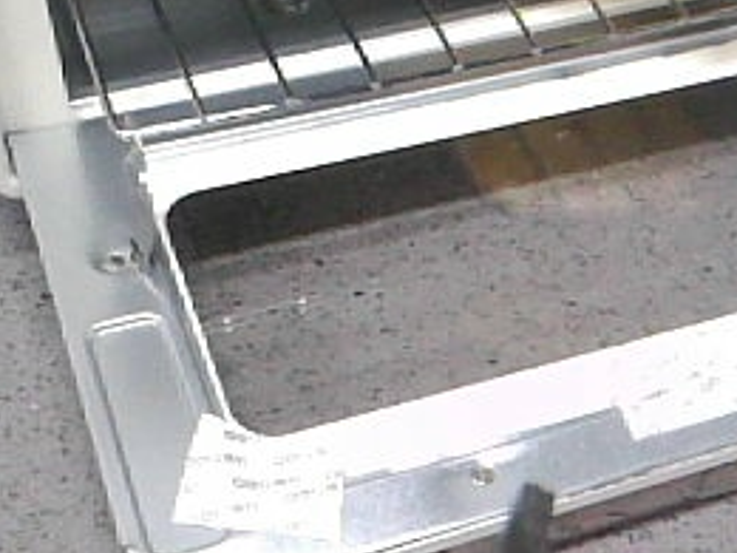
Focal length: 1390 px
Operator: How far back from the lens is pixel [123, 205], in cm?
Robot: 38.5
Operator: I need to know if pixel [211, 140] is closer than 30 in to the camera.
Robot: yes
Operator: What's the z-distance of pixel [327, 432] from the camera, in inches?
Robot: 13.2
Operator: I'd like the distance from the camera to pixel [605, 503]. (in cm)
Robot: 35.0
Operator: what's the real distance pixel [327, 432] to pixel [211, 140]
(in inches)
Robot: 4.3
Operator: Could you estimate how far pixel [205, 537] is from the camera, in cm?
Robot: 31.4
